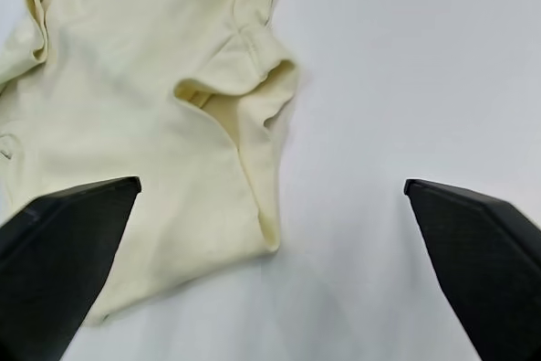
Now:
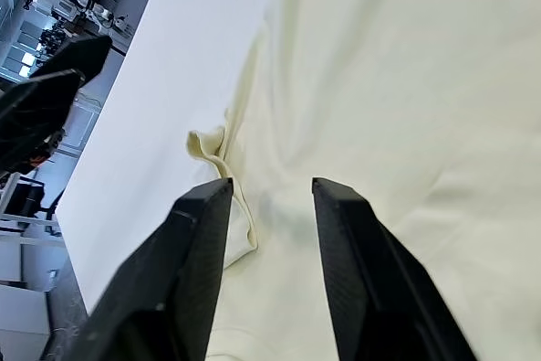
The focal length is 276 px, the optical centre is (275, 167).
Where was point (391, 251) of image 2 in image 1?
on the gripper
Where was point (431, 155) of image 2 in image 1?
out of view
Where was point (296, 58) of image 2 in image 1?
out of view
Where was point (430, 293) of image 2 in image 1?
on the gripper
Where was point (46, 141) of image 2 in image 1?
out of view
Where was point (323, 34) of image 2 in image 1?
out of view
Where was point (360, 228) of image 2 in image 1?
on the gripper
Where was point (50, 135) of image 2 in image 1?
out of view
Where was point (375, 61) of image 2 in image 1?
out of view
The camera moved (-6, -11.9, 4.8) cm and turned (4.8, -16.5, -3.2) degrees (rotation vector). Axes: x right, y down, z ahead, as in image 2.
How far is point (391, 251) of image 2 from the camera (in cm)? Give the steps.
In image 1: it moves with the camera, so can't triangulate
Depth ≈ 6.3 cm
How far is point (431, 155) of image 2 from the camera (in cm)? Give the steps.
In image 1: out of view, so can't triangulate
Depth ≈ 15.6 cm
